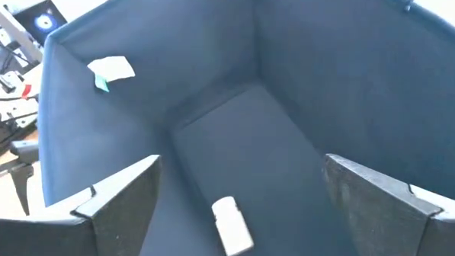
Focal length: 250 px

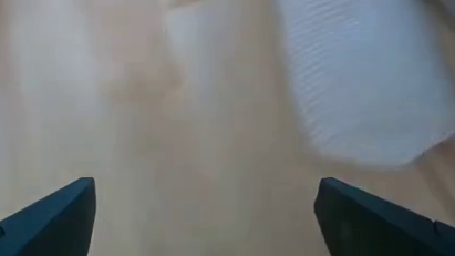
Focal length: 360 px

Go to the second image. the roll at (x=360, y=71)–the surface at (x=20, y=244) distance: 13.3 centimeters
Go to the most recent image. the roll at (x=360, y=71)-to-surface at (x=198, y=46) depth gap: 5.4 centimeters
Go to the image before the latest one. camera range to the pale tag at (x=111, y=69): 29.4 centimeters
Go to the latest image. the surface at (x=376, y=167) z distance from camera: 17.7 centimeters
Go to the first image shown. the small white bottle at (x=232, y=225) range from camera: 34.9 centimeters
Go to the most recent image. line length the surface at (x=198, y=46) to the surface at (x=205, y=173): 7.4 centimeters
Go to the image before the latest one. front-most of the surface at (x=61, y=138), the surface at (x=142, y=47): The surface at (x=61, y=138)
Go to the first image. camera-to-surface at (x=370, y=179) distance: 8.0 centimeters
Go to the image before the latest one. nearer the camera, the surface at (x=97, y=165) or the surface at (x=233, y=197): The surface at (x=97, y=165)
